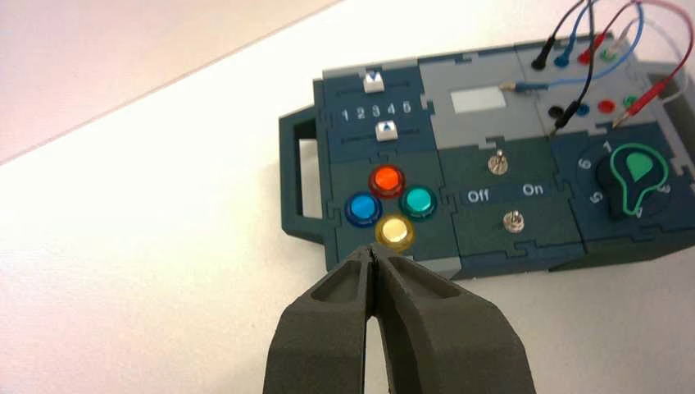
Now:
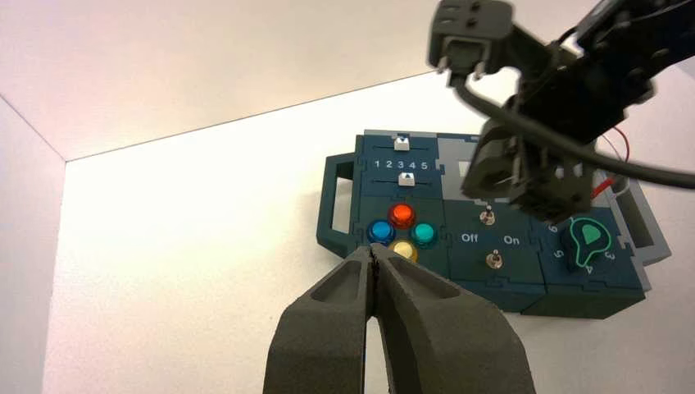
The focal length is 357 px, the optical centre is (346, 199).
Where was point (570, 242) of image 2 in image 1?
[609, 179]
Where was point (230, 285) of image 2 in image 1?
[198, 295]
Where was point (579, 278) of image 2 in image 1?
[625, 226]
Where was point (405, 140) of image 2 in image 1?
[376, 77]
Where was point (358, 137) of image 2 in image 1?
[316, 83]
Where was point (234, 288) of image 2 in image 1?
[204, 298]
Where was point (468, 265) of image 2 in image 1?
[481, 233]
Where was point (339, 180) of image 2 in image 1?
[302, 142]
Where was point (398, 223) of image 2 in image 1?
[384, 193]
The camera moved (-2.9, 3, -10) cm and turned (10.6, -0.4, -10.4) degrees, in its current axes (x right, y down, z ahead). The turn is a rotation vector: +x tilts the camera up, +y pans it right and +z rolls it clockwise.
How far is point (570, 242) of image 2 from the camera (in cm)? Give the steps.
Same point in image 1: (609, 179)
Lens distortion: small
Without the rotation = (609, 179) rotated by (-10.6, 0.4, 10.4) degrees = (611, 295)
Shift in y = 295 − 242 = 53 px
Pixels from centre = 295 − 199 = 96 px
Depth = (focal length × move down − pixels from centre × move ahead) ÷ shift = (357 × 3 − 96 × (-10)) ÷ 53 = (1071 − (-960)) ÷ 53 = 2031 ÷ 53 = 38.3 cm
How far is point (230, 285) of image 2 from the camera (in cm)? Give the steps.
Same point in image 1: (198, 295)
Lens distortion: small
Without the rotation = (198, 295) rotated by (-10.6, 0.4, 10.4) degrees = (170, 339)
Shift in x = 170 − 230 = -60 px
Pixels from centre = 170 − 346 = -176 px
Depth = (focal length × move right − pixels from centre × move ahead) ÷ shift = (357 × (-2.9) − (-176) × (-10)) ÷ (-60) = (-1035.3 − 1760) ÷ (-60) = -2795.3 ÷ (-60) = 46.6 cm
